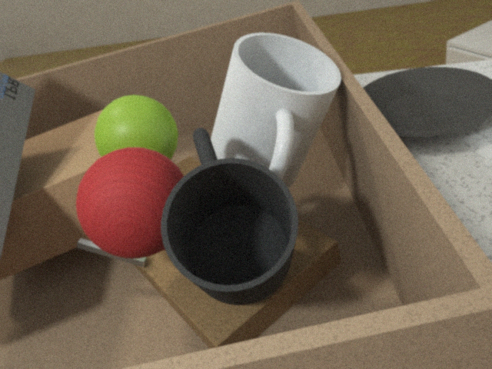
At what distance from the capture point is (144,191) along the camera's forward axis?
25.3cm

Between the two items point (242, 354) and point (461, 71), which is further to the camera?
point (461, 71)

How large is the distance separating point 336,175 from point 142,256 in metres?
0.206

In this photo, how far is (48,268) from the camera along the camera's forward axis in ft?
1.320

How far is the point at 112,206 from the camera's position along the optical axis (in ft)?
0.822

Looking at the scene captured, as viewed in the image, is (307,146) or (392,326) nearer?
(392,326)

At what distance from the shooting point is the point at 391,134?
23.5 centimetres

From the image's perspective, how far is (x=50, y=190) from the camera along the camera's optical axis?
34.4 cm

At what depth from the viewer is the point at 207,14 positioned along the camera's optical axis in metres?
3.260

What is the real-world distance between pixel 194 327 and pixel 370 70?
6.924ft

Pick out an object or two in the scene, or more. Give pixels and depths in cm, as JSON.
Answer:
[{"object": "plate", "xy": [432, 100], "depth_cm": 46.7}]

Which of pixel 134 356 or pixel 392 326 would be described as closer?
pixel 392 326

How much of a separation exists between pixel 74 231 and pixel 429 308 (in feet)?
0.971

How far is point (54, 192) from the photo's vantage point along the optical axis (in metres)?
0.346

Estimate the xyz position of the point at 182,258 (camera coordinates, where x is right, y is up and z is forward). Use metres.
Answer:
(-0.036, -0.042, 0.251)

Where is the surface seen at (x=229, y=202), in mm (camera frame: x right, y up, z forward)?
(-11, -12, 299)

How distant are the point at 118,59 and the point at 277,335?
15.85 inches

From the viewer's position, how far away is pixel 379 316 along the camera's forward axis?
0.152 meters
